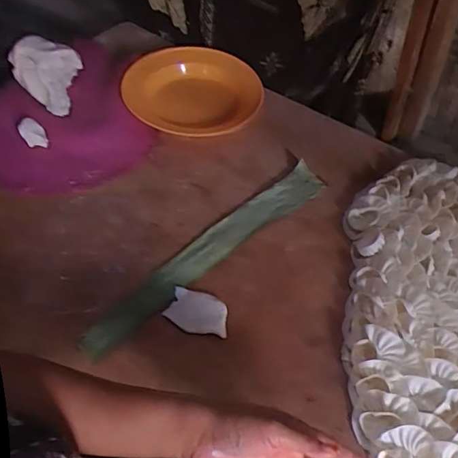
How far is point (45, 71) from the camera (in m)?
0.733
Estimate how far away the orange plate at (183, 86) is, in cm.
81.5
